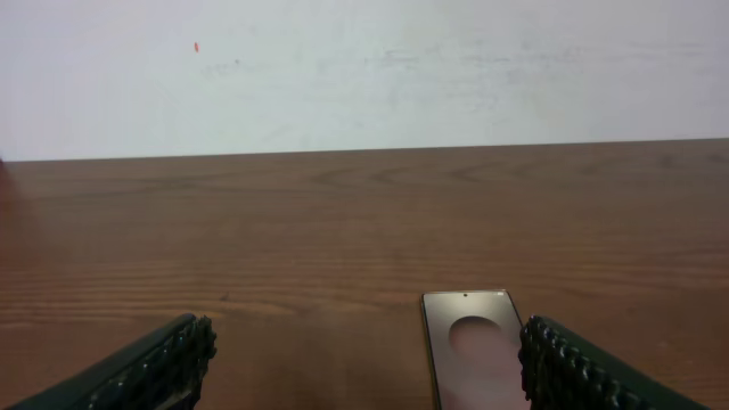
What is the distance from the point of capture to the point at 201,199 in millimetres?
490

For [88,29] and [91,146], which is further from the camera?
[91,146]

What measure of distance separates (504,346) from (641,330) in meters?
0.120

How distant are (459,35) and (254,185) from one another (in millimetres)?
371

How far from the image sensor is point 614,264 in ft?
1.204

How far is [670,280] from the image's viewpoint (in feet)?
1.139

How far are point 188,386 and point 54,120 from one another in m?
0.674

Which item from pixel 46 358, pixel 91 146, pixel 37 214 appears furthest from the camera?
pixel 91 146

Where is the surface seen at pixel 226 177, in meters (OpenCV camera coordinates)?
(-0.209, -0.042, 0.544)

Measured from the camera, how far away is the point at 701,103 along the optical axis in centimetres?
61.3

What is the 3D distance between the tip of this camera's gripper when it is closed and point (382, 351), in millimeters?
207

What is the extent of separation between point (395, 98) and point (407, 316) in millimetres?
380

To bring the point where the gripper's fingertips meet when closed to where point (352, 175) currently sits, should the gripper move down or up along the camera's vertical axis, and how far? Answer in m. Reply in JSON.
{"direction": "up", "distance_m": 0.077}

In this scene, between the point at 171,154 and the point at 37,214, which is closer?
the point at 37,214

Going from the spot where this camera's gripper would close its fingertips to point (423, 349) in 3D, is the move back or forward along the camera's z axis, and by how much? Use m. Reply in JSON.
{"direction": "forward", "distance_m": 0.192}

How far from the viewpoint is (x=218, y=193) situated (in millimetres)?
504

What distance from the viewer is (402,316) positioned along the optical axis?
31.6 centimetres

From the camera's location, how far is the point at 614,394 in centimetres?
6.3

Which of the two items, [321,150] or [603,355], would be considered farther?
[321,150]

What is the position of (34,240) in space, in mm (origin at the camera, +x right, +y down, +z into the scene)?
(-379, 40, 417)

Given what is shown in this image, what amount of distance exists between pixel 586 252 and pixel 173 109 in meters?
0.597

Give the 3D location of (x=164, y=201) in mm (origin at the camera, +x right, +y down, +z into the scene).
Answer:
(-270, -6, 489)

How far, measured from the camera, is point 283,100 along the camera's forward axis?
57.8 centimetres

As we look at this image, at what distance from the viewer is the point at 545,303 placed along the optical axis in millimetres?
325

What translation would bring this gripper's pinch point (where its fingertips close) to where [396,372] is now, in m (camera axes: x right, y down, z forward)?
(0.022, 0.089, 0.174)

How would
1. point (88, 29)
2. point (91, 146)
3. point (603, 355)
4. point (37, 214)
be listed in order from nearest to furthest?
point (603, 355), point (37, 214), point (88, 29), point (91, 146)

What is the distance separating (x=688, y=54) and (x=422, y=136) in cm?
43.0
